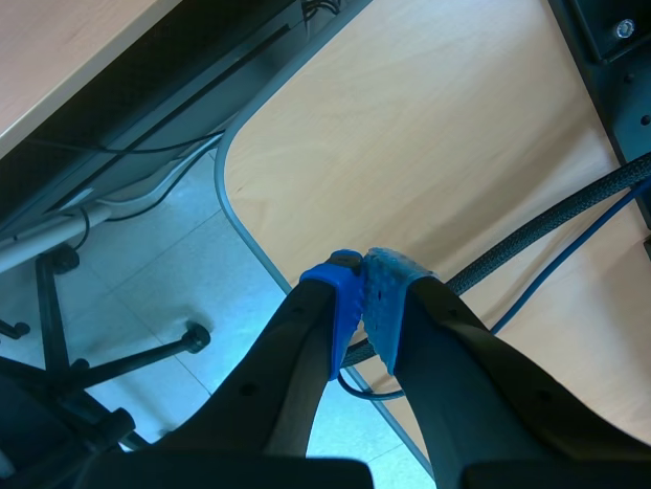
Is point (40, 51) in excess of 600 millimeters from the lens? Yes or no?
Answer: no
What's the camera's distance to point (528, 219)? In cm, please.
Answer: around 28.4 centimeters
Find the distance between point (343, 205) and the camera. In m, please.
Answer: around 0.282 meters
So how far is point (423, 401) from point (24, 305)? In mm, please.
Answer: around 1358 millimeters
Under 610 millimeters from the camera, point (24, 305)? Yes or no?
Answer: no
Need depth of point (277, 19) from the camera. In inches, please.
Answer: around 16.9 inches
